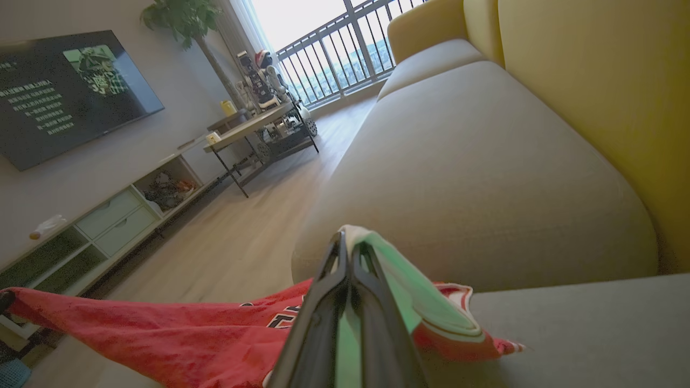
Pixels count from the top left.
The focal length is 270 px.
sensor-to-low cabinet at pixel (108,221) distance (metres) = 1.71
the TV at pixel (70,91) depth (metres) = 1.83
measured depth of the spot at (420,194) (metres) = 0.51
the spot at (135,20) range from camera (metres) = 2.40
the spot at (266,220) z distance from camera (metres) = 1.58
the spot at (259,188) depth estimate (metres) = 2.12
